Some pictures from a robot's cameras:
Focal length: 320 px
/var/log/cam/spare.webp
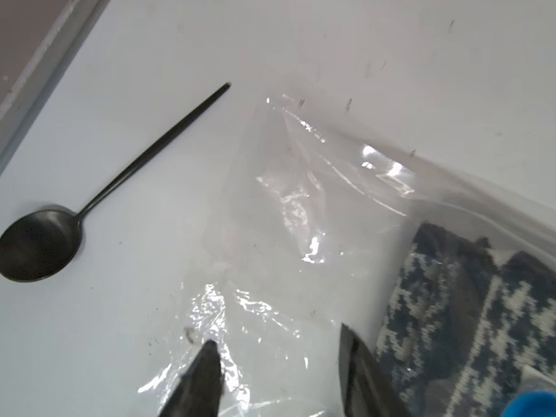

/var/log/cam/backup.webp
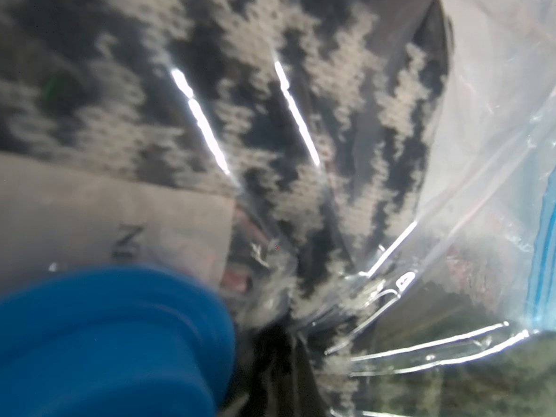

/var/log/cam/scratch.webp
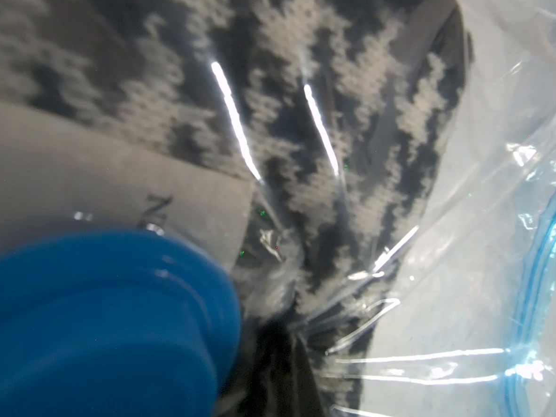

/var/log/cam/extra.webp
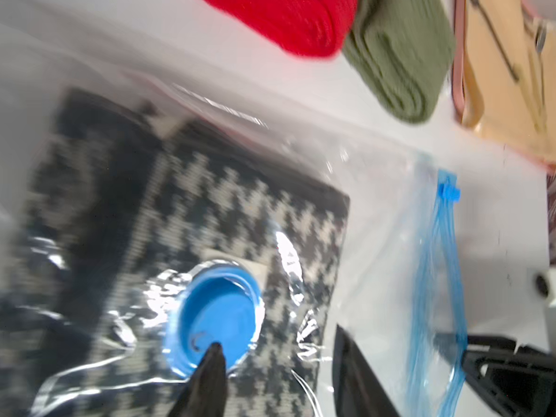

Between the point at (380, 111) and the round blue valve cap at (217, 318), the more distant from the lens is the point at (380, 111).
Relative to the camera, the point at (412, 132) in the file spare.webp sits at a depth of 0.253m.
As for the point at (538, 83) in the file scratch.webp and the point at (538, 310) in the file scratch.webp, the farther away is the point at (538, 310) in the file scratch.webp.
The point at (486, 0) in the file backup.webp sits 0.152m from the camera.
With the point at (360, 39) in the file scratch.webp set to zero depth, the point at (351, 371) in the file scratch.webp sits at 0.060m.
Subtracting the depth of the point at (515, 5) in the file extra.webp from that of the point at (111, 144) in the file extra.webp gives -0.333m.
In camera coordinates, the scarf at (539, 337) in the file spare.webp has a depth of 0.192m.
